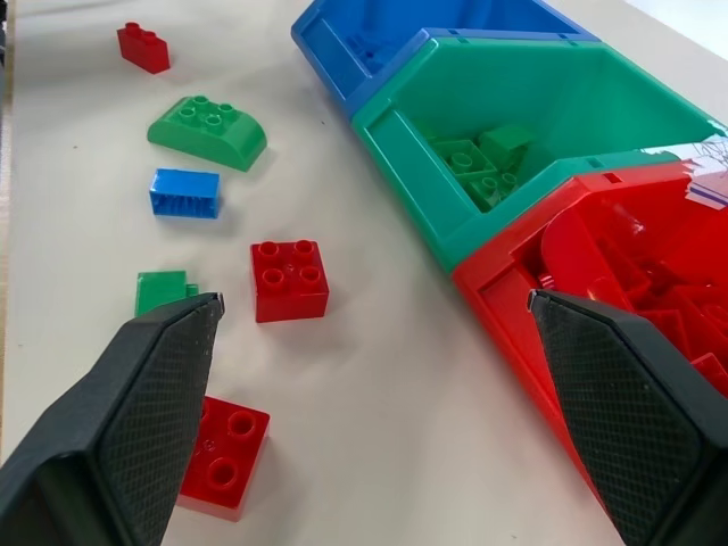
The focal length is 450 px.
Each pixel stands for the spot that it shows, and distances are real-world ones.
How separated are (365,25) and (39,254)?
27.3 centimetres

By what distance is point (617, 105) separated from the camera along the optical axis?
28.9cm

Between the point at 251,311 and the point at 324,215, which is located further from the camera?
the point at 324,215

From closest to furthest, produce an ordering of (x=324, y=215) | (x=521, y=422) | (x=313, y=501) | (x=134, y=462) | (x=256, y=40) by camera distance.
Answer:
(x=134, y=462) < (x=313, y=501) < (x=521, y=422) < (x=324, y=215) < (x=256, y=40)

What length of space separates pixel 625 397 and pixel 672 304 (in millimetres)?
160

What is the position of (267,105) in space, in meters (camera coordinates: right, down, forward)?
(-0.062, -0.116, 0.314)

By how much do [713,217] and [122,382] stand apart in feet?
0.94

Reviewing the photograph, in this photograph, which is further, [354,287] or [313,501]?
[354,287]

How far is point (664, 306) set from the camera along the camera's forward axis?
19.7 centimetres

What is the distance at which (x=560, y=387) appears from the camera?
0.09 meters

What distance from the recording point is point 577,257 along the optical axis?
0.18 meters

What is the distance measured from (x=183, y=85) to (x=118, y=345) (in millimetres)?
288

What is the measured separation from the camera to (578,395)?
0.274 ft

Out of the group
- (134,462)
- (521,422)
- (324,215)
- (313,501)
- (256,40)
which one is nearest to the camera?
(134,462)

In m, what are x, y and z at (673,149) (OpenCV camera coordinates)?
(0.157, -0.060, 0.220)

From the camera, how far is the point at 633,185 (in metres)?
0.19

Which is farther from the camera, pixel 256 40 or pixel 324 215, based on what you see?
pixel 256 40

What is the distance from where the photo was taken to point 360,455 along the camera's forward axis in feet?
0.56

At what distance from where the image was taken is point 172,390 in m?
0.07

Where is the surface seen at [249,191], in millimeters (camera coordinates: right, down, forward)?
(-60, -45, 254)

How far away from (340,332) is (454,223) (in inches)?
2.98

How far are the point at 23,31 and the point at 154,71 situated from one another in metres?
0.10

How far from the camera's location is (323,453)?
16.9 cm
